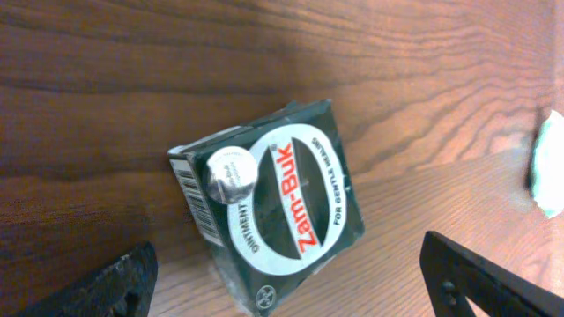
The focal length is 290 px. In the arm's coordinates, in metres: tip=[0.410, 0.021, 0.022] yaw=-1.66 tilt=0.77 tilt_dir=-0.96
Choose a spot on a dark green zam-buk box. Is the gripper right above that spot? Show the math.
Dark green zam-buk box: pixel (263, 176)
Going straight down, the gripper lands at: (268, 257)
Offset right in the image ≈ -0.004 m
Offset up in the image ≈ 0.029 m
Image right, in the arm's axes = (cos(yaw), sin(yaw)) = (cos(-1.66), sin(-1.66)) = (-0.089, -0.996)
Image up, in the arm's axes = (-sin(yaw), cos(yaw)) = (0.996, -0.089)
Move = offset right · image right + offset up · image up = -0.004 · (-0.089, -0.996) + 0.029 · (0.996, -0.089) = (0.029, 0.001) m
Goal = tip + move = (0.410, 0.021) + (0.029, 0.001) = (0.439, 0.022) m
Length of the move = √(0.029² + 0.001²) = 0.029 m
Lined up (within 0.02 m)? 0.029 ≥ 0.02, so no
